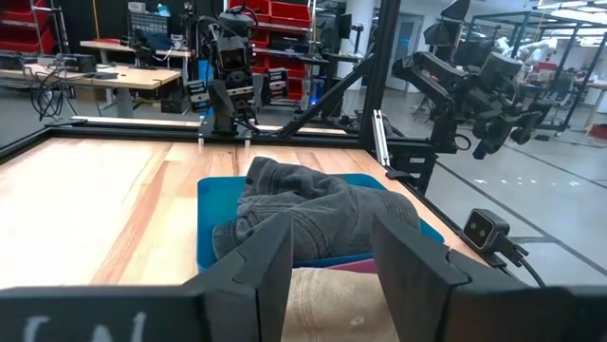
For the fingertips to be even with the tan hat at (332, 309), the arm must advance 0.067 metres.
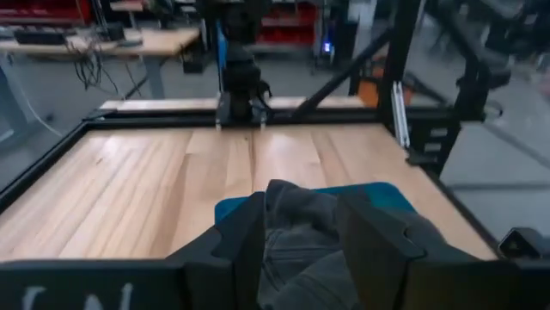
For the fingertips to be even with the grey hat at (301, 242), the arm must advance 0.158 metres.
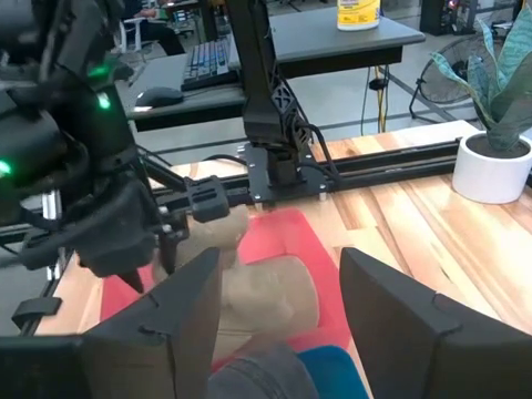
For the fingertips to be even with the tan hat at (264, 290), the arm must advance 0.184 metres.
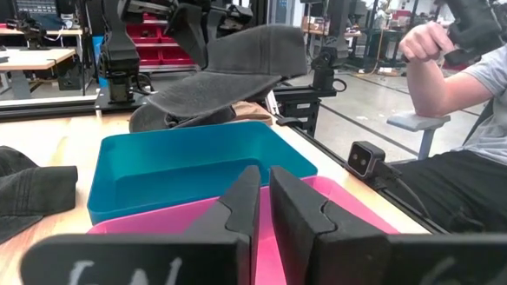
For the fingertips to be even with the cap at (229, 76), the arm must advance 0.233 metres.
